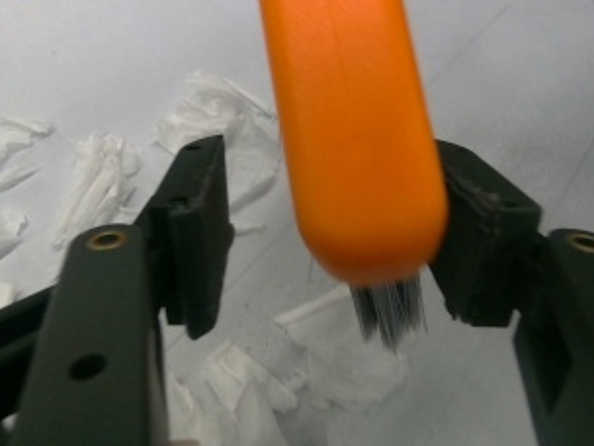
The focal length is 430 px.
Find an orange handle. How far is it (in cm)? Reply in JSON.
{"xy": [360, 143], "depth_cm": 9.0}
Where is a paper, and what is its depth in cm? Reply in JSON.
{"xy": [98, 196], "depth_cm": 19.8}
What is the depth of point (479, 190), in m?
0.09
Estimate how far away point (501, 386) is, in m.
0.15
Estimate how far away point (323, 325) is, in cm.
16.0
